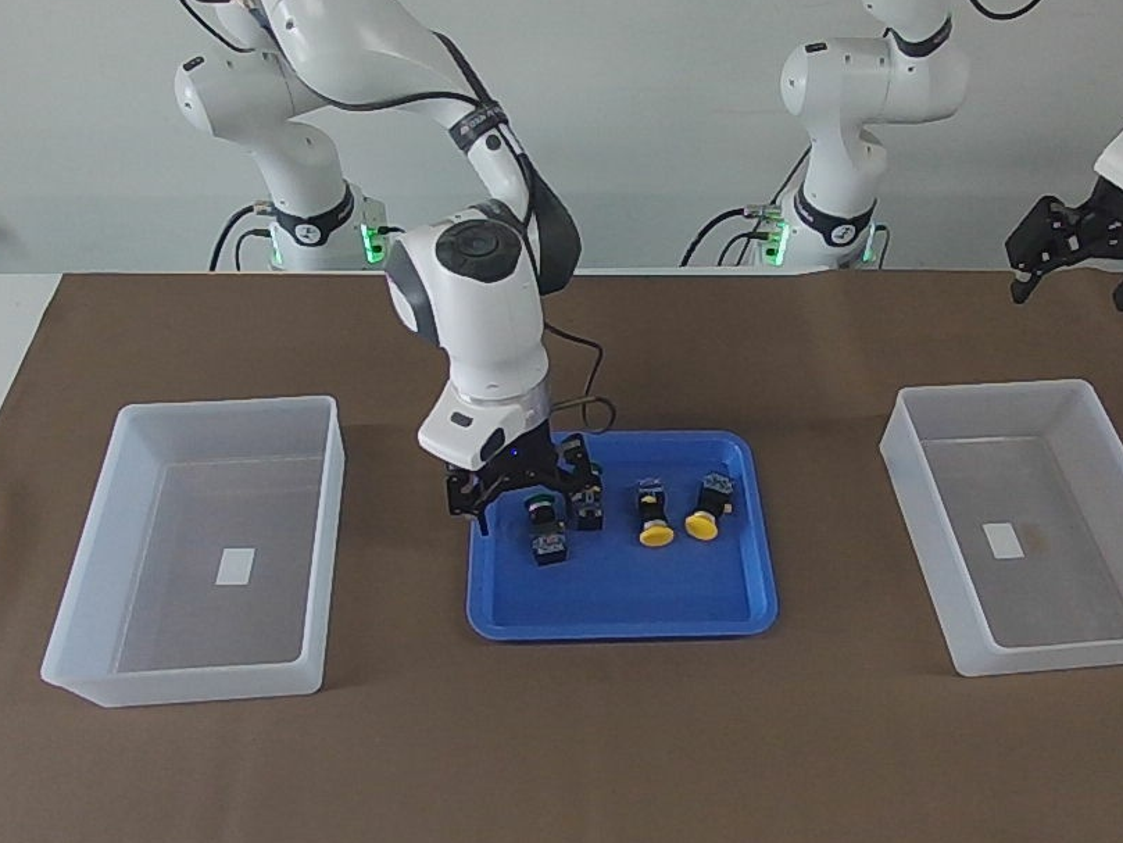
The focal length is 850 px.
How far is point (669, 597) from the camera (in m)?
0.946
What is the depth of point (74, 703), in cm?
85.8
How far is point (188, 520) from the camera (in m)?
0.989
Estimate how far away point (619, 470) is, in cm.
104.3
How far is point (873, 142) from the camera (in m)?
1.221
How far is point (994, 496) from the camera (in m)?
1.024
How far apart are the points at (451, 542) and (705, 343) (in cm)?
44.8
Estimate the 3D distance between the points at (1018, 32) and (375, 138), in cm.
129.0
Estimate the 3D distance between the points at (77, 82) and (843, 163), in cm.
143.7
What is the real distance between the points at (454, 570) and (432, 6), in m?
1.114
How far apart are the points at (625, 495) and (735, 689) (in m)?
0.258
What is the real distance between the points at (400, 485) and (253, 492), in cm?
17.3
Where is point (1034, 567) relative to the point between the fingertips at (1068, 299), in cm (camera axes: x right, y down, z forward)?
8.9, 27.2, 22.4
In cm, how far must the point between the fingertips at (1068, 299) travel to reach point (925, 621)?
37.4
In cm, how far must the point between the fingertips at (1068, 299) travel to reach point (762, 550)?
39.4
